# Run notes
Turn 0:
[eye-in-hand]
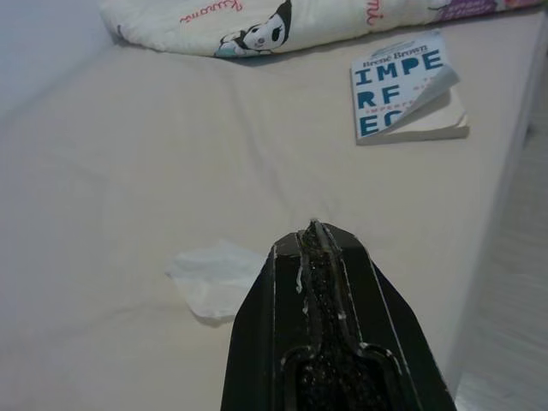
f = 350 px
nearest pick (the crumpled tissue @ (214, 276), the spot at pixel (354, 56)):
The crumpled tissue @ (214, 276)
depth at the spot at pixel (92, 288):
15.7 inches
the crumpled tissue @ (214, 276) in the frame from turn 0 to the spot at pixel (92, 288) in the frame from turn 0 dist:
5.7 inches
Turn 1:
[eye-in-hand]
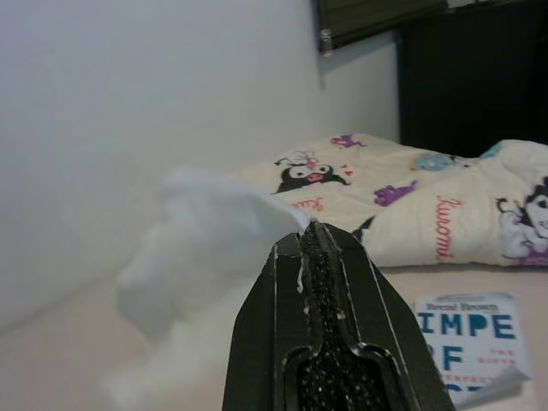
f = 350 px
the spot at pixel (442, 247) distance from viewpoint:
24.4 inches
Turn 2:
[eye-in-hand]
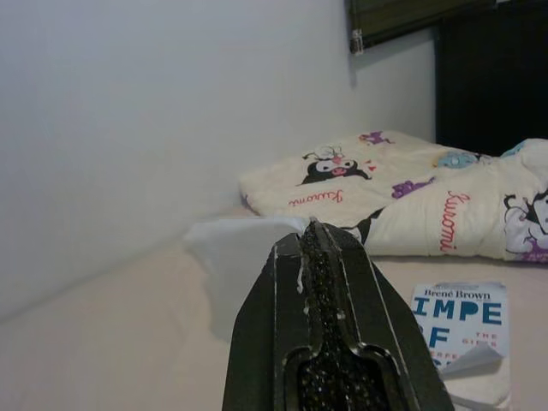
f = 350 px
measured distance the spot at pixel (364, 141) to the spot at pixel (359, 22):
14.6 inches
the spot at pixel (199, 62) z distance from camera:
34.9 inches
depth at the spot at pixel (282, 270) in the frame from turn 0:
3.0 inches
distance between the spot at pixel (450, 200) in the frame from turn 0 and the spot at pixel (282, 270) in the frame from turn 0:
15.0 inches
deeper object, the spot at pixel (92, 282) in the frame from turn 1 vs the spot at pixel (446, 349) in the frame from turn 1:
The spot at pixel (92, 282) in the frame from turn 1
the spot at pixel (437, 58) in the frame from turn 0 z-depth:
20.5 inches
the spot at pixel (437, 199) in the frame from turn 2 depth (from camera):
27.3 inches
